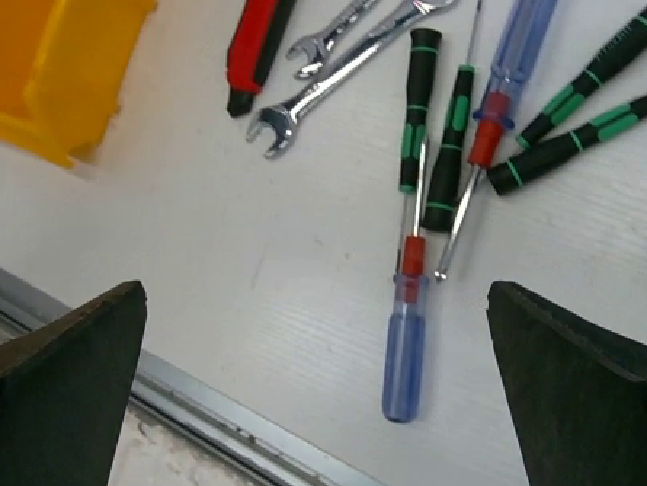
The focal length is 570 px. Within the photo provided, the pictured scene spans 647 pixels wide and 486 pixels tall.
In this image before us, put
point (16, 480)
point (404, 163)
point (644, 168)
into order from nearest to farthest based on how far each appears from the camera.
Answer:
point (16, 480)
point (644, 168)
point (404, 163)

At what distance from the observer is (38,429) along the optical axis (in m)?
0.10

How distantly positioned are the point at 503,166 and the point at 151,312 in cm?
26.2

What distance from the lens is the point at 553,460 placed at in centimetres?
11.1

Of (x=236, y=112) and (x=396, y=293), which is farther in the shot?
(x=236, y=112)

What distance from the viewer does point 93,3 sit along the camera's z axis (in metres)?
0.40

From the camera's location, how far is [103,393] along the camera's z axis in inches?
4.80

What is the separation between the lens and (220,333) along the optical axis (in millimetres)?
387

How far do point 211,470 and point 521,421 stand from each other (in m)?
0.29

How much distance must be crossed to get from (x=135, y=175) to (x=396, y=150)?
0.21 metres

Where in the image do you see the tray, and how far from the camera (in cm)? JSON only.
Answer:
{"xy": [69, 2], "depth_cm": 38.0}

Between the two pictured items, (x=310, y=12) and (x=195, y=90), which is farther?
(x=195, y=90)

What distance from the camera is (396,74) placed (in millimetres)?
351

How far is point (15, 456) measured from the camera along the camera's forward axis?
88 mm

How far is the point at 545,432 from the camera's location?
0.374 ft

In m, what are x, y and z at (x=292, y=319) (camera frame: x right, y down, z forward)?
(-0.019, 0.048, 0.365)

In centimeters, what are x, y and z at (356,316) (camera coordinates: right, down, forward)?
(2.0, 4.4, 34.7)

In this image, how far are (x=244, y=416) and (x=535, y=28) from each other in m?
0.29
